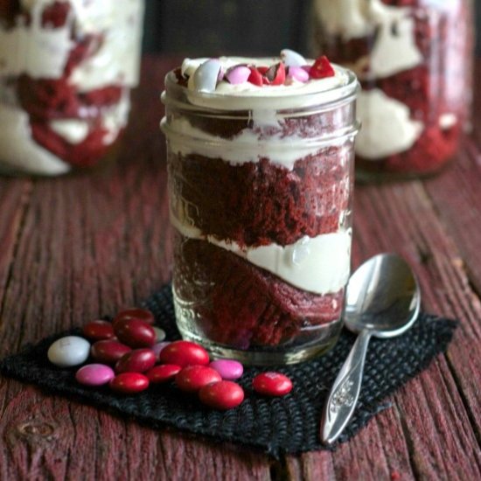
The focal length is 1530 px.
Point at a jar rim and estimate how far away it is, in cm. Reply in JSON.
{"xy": [259, 101], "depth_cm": 51.3}
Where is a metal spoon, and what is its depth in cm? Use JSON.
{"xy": [370, 317], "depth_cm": 58.8}
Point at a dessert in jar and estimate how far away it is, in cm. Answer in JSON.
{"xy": [261, 202], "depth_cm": 52.7}
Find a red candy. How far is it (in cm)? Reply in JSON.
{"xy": [184, 353], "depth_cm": 54.1}
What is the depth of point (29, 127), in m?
0.740
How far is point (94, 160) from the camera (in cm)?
77.8
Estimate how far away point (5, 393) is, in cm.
53.1
